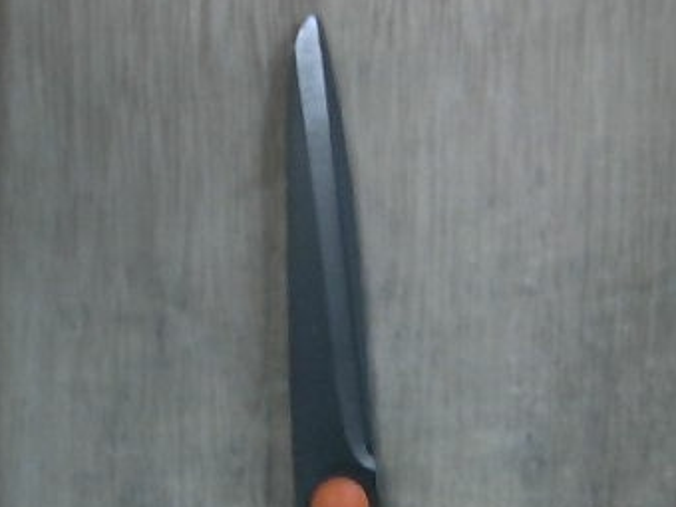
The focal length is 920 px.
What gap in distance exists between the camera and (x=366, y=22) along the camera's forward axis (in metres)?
0.16

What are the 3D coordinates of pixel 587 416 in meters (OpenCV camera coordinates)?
(0.043, 0.029, 0.165)

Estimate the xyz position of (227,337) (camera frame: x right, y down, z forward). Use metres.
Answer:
(-0.019, 0.014, 0.157)

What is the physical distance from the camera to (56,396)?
0.15 metres

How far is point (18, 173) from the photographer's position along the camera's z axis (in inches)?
5.99

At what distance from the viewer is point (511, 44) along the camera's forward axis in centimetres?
16.0

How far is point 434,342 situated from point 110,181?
0.202 feet

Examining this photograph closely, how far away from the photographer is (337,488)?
15.5 centimetres

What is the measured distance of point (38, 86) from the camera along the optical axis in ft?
0.50

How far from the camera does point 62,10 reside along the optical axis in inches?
5.97

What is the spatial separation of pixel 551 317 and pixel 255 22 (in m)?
0.07

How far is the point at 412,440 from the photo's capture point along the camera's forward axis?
16.2 cm

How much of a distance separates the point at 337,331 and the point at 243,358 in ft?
0.06

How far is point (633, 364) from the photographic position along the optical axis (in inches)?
6.52

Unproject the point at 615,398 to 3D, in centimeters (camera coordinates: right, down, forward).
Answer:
(4.8, 2.6, 16.6)

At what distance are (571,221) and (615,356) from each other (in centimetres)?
2.5

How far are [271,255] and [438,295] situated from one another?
2.9 centimetres

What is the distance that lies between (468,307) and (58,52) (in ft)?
0.27
